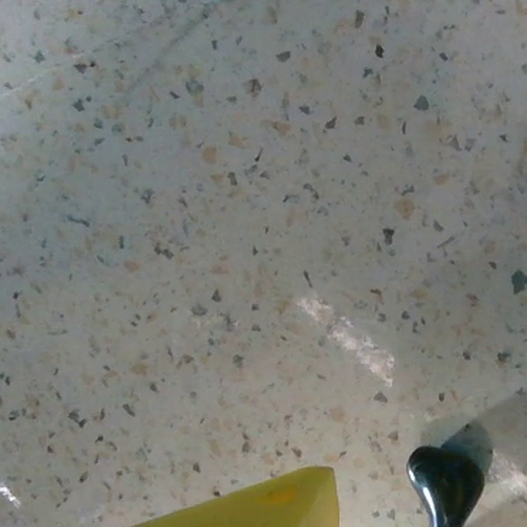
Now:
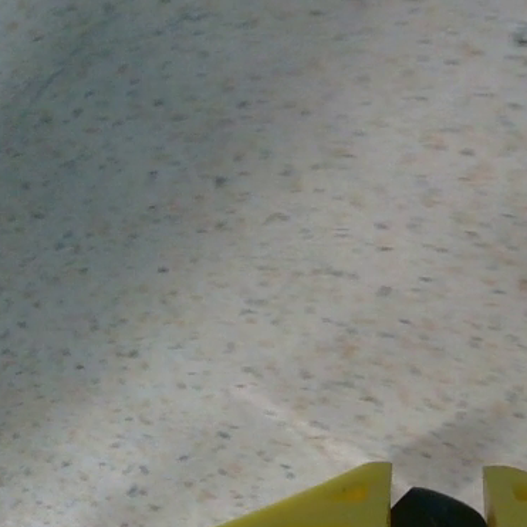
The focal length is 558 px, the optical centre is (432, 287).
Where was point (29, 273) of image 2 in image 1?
[143, 336]
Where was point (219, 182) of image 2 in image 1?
[519, 282]
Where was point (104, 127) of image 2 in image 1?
[304, 125]
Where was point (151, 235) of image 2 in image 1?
[368, 336]
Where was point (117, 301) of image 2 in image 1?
[290, 421]
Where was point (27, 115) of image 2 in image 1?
[158, 70]
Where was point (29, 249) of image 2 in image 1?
[145, 300]
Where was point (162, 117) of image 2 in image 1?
[425, 133]
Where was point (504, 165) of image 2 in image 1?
out of view
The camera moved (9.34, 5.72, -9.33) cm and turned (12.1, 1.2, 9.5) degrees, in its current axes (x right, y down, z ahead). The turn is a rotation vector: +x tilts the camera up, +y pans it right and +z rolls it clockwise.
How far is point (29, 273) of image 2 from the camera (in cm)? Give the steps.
Same point in image 1: (143, 336)
Lens distortion: too large to triangulate
Depth by eye ≈ 22.0 cm
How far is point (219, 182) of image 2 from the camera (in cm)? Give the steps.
Same point in image 1: (519, 282)
Lens distortion: small
Without the rotation = (519, 282) rotated by (-12.1, -1.2, -9.5) degrees = (516, 387)
Parallax in x = 516 − 219 = 297 px
Pixels from centre = 516 − 432 = 84 px
Depth = (focal length × move right − pixels from centre × move ahead) / parallax = (558 × 9.34 − 84 × (-9.33)) / 297 = (5211.72 − (-783.72)) / 297 = 5995.44 / 297 = 20.2 cm
